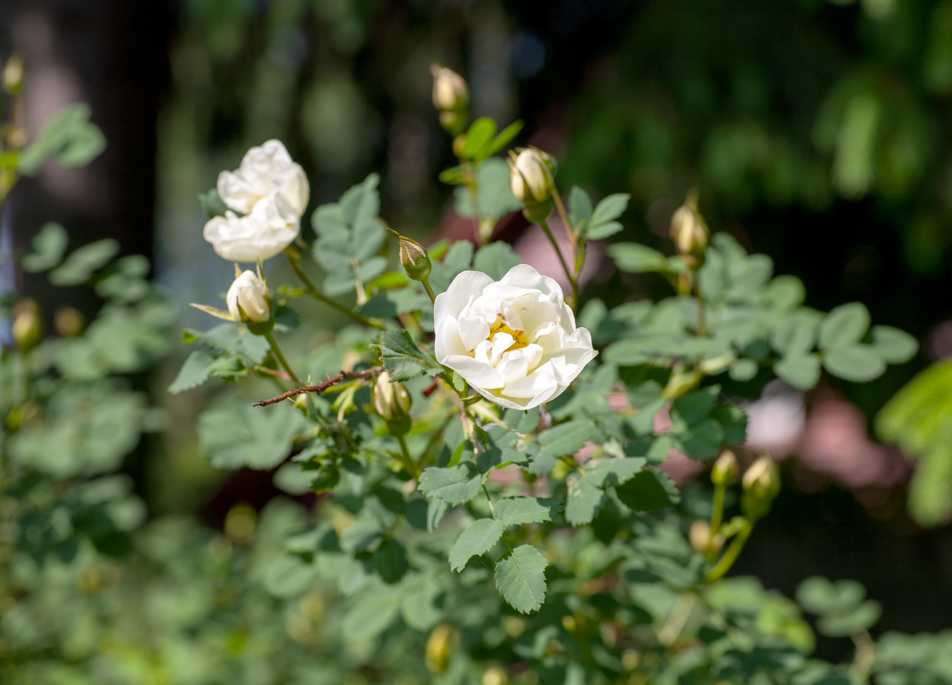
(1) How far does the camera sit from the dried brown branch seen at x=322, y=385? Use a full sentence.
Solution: In this image, the depth of the dried brown branch seen at x=322, y=385 is roughly 25.7 cm.
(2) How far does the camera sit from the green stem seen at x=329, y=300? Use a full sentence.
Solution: In this image, the depth of the green stem seen at x=329, y=300 is roughly 32.1 cm.
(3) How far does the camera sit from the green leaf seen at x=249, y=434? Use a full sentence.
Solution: In this image, the depth of the green leaf seen at x=249, y=434 is roughly 37.3 cm.
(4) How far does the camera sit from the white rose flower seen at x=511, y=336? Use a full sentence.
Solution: In this image, the depth of the white rose flower seen at x=511, y=336 is roughly 25.7 cm.
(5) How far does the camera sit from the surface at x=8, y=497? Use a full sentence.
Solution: In this image, the depth of the surface at x=8, y=497 is roughly 46.3 cm.
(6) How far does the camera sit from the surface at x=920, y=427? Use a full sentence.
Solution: In this image, the depth of the surface at x=920, y=427 is roughly 50.5 cm.
